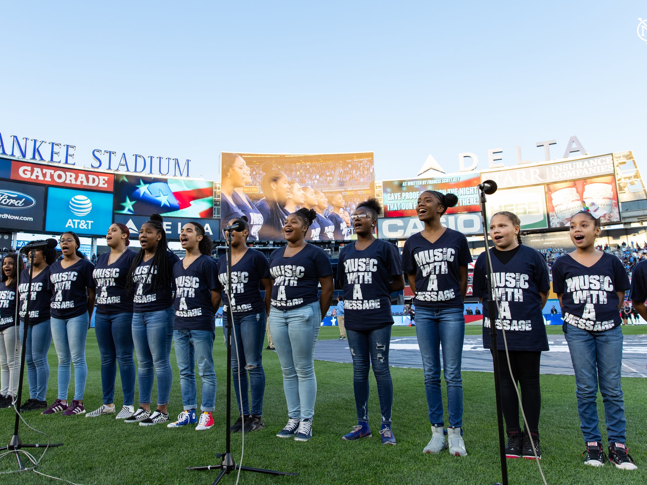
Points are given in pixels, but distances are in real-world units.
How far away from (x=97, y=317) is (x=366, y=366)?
3151mm

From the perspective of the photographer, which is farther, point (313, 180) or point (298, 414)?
point (313, 180)

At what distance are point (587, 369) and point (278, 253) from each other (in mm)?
2874

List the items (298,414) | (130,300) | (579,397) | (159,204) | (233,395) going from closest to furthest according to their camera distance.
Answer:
(579,397) → (298,414) → (130,300) → (233,395) → (159,204)

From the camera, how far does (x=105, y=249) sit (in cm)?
4029

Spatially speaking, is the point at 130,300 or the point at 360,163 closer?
the point at 130,300

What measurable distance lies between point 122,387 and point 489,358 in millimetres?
6924

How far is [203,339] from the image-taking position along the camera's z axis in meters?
4.66

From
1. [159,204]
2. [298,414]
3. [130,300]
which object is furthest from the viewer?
[159,204]

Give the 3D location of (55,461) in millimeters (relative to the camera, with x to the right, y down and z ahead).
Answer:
(-2018, 1654, 3377)

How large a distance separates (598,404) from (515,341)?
235cm

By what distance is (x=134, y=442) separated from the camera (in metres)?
3.89

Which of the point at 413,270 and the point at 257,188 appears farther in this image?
the point at 257,188

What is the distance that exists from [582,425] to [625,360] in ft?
21.0

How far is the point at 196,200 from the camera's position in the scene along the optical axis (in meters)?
38.1

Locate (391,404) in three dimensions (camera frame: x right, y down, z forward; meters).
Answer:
(0.63, 1.50, 4.25)

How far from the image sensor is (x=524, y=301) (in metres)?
3.80

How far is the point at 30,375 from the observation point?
5.76m

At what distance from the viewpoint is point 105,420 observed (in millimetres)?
4709

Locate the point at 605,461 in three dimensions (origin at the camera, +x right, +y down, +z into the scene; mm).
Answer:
(2063, 1607, 3406)

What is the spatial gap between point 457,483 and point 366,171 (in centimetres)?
3869

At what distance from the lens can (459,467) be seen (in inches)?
128

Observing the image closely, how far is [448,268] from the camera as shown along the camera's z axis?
3.97 metres
